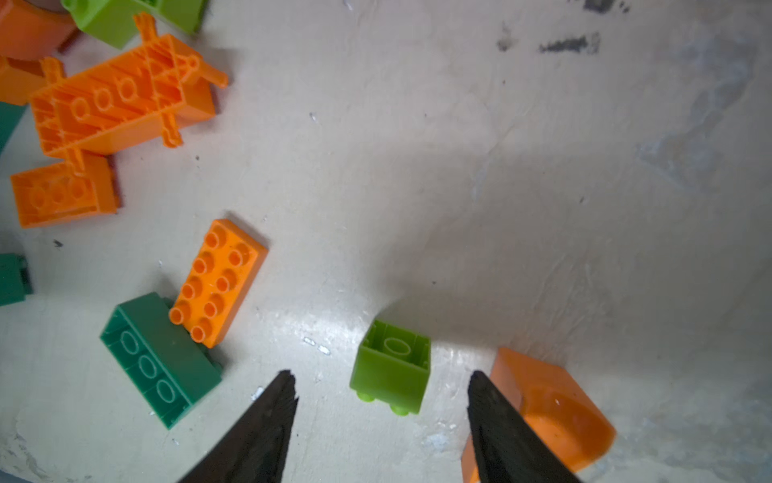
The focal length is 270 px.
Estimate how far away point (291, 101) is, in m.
0.144
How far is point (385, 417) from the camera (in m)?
0.149
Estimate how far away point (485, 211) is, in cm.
13.1
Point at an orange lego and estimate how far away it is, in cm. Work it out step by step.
Location: (229, 260)
Opposite edges: (190, 333), (243, 231)
Size in pixels = sqrt((243 - 190)^2 + (333 - 231)^2) = 115 px
Real size: about 6.2 cm
Distance from the camera = focal length * real size / size in pixels = 270 * 6.2 / 115 = 14.6 cm
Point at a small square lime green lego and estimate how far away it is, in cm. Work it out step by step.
Location: (392, 366)
Opposite edges: (356, 356), (427, 381)
Size in pixels = sqrt((427 - 356)^2 + (381 - 356)^2) = 75 px
Real size: about 3.1 cm
Distance from the camera = focal length * real size / size in pixels = 270 * 3.1 / 75 = 11.2 cm
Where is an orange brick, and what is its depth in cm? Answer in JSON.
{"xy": [60, 195], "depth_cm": 16.6}
